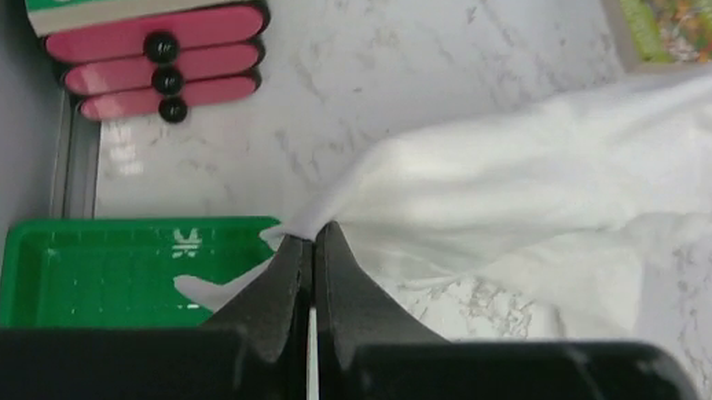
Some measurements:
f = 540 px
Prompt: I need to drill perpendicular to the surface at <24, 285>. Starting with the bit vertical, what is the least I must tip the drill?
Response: about 86 degrees

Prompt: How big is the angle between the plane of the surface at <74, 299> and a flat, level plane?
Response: about 0 degrees

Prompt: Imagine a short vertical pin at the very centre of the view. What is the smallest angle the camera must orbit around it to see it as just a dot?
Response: about 21 degrees

